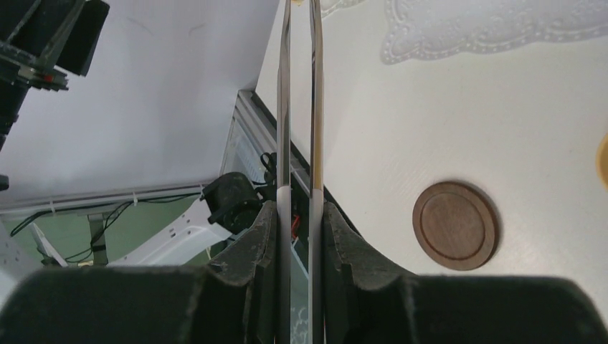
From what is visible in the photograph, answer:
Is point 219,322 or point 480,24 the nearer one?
point 219,322

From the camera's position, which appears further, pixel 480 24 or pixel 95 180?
pixel 95 180

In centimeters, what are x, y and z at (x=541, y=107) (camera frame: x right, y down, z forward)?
(18.7, -5.1, 24.3)

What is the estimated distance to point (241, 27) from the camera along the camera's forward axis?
61.9 cm

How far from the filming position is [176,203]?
818mm

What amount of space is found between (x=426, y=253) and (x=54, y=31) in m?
0.40

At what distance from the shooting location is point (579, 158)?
22.7cm

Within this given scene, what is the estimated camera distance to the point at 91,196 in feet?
2.30

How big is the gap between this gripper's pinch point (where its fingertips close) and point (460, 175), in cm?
21.7

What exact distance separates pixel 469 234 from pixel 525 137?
0.10 meters

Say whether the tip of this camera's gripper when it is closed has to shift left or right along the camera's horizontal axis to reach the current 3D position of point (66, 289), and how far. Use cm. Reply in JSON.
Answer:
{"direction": "left", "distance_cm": 2.4}

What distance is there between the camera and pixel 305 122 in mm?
509

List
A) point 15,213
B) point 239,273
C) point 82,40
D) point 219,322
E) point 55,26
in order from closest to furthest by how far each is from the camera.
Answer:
point 219,322, point 239,273, point 55,26, point 82,40, point 15,213

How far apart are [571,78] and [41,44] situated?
0.41 m

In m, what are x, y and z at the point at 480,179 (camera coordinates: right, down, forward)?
(0.163, 0.007, 0.287)

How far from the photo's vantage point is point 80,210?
0.69m

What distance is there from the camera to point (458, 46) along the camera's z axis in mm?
290

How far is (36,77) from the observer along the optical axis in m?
0.25

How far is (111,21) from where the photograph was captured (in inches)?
20.00

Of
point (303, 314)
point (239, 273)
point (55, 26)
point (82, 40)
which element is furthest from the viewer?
point (303, 314)

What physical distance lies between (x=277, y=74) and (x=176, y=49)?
202 millimetres

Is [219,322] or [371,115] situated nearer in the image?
[219,322]

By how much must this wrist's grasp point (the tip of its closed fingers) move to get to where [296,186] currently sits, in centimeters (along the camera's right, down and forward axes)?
(-1.6, 0.8, 37.9)

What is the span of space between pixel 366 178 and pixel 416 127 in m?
0.10

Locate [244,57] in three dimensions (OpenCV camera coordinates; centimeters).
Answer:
(-13.5, -24.7, 66.5)

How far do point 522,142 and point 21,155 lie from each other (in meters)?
0.79

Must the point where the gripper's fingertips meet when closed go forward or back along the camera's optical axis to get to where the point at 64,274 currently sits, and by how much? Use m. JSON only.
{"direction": "back", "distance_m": 0.115}
